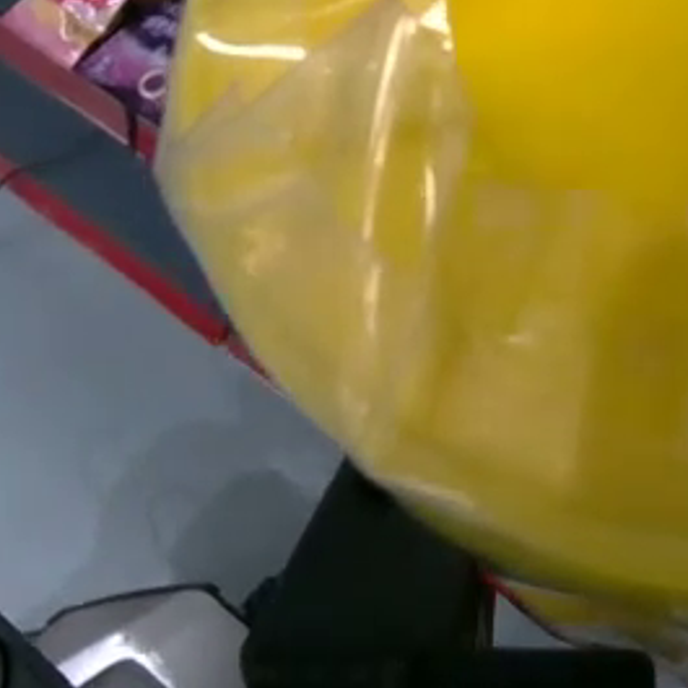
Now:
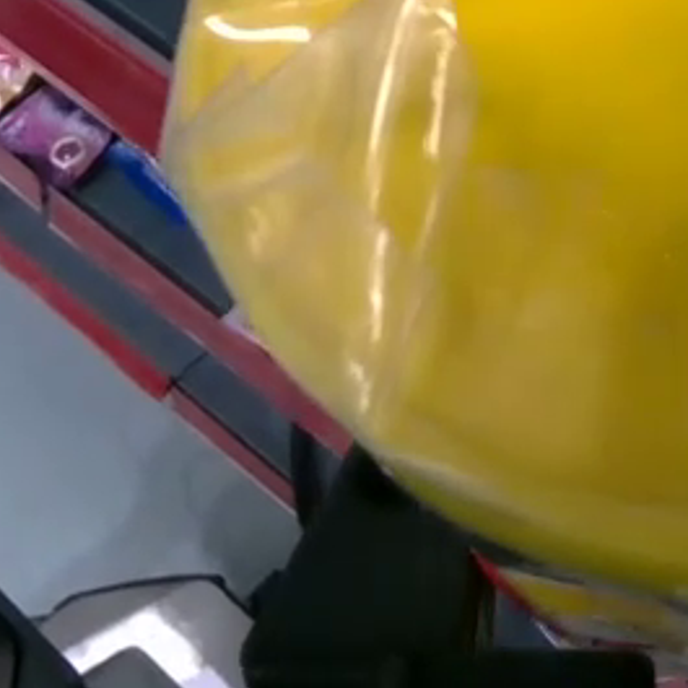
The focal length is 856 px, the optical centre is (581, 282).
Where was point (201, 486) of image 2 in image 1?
[263, 423]
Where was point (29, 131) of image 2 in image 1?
[117, 65]
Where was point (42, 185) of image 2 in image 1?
[130, 116]
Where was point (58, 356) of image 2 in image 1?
[116, 309]
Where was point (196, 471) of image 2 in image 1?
[257, 409]
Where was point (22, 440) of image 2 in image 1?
[86, 388]
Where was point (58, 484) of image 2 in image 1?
[125, 427]
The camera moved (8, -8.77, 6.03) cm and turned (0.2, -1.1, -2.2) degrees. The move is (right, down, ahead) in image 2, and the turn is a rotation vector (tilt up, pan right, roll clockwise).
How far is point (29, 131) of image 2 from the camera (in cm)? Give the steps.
Same point in image 1: (117, 65)
Lens distortion: small
Corrected for the turn = (117, 65) rotated by (-0.2, 1.1, 2.2) degrees = (147, 53)
Disparity in x = 147 - 29 = 118 px
Pixels from centre = 147 - 581 = -434 px
Depth = (focal length * move right - pixels from centre * move ahead) / disparity = (856 * 8 - (-434) * 6.03) / 118 = (6848 - (-2617.02)) / 118 = 9465.02 / 118 = 80.2 cm
